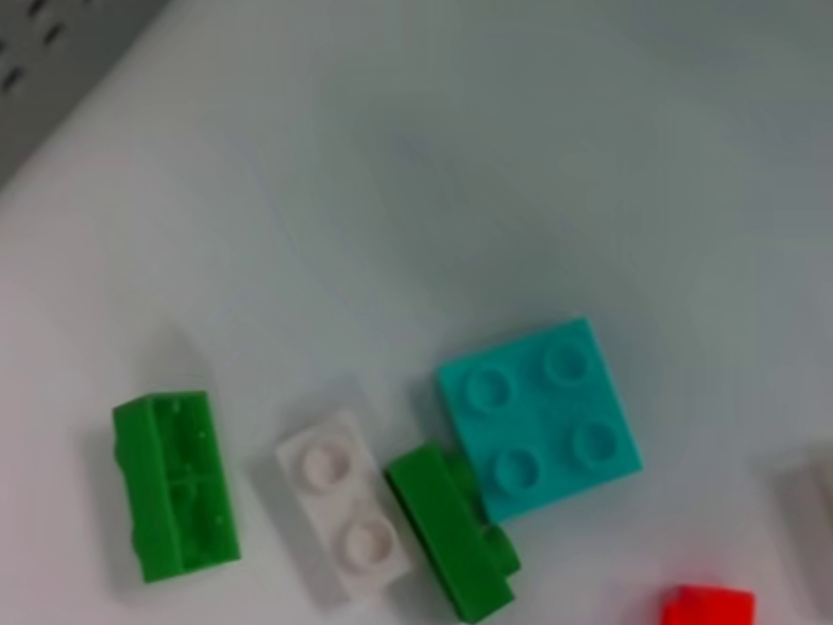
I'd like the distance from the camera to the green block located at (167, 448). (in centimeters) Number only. 19.8
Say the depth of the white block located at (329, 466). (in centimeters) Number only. 20.1
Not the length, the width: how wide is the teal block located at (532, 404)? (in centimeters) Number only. 3.1
